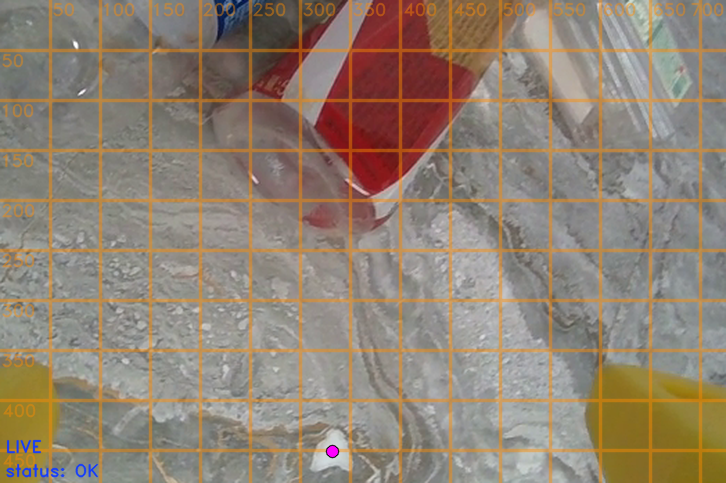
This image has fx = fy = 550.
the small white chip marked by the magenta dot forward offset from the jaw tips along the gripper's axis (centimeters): 9
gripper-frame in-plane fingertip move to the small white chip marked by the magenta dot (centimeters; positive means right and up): (1, -13)
